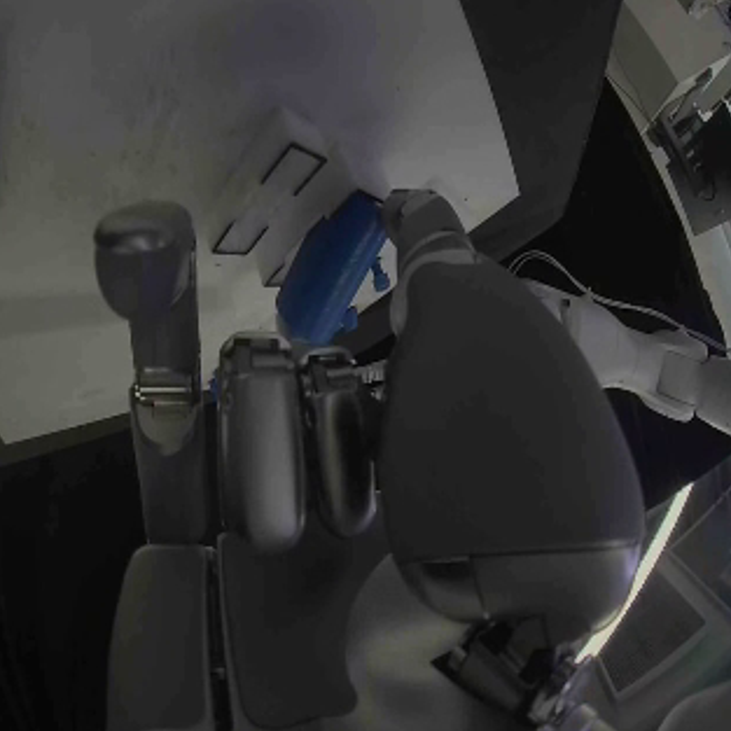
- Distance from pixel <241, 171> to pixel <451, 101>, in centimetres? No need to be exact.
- Best guess: 10 cm.
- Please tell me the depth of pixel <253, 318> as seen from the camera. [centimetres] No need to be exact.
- Roughly 24 cm.
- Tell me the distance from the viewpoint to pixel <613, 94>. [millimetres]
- Maybe 804 mm.
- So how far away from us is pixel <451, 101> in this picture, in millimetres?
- It's about 120 mm away.
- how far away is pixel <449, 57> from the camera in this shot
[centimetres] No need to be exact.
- Somewhere near 9 cm.
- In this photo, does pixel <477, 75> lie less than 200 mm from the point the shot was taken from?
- yes
